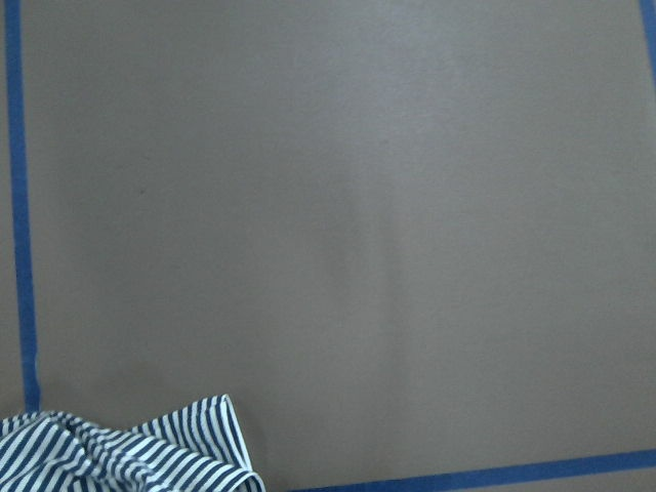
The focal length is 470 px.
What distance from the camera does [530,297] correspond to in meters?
0.278

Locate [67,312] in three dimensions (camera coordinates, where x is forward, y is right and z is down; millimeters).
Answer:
(278, -154, 40)

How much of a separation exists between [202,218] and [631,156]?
263 mm

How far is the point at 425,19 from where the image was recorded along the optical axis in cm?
29.8

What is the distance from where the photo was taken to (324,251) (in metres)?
0.282

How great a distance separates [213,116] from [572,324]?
0.248 metres

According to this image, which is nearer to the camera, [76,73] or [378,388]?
[378,388]

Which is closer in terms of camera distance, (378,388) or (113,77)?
(378,388)

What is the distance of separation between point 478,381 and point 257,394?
0.417 feet

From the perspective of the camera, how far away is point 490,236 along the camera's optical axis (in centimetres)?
28.3

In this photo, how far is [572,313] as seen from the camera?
27.7cm

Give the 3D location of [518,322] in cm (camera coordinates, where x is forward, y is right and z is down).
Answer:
(27.7, 11.0, 4.6)

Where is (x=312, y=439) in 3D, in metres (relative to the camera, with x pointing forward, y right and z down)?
(0.270, -0.010, 0.111)

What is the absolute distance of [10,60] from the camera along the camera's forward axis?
0.969ft

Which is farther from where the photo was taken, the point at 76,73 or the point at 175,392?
the point at 76,73

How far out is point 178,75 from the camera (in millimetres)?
294

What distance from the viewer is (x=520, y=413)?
0.889ft

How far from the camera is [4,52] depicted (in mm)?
296

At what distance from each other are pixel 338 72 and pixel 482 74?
8.9 cm

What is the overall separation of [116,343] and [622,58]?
353 millimetres

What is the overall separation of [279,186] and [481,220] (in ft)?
0.404
